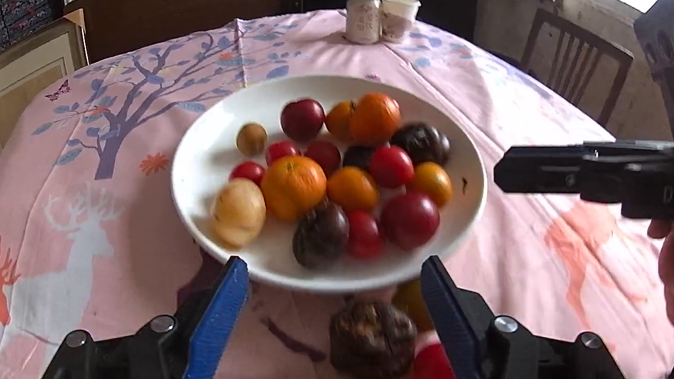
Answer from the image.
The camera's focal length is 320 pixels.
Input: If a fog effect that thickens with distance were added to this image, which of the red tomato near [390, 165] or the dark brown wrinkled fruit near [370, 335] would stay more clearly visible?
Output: The dark brown wrinkled fruit.
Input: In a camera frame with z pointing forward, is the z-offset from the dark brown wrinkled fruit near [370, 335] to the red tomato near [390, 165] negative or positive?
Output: Positive.
